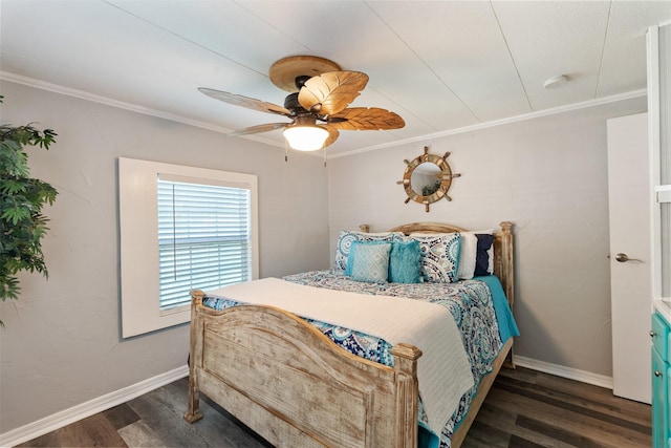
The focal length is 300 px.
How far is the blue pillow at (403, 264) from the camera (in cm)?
256.6
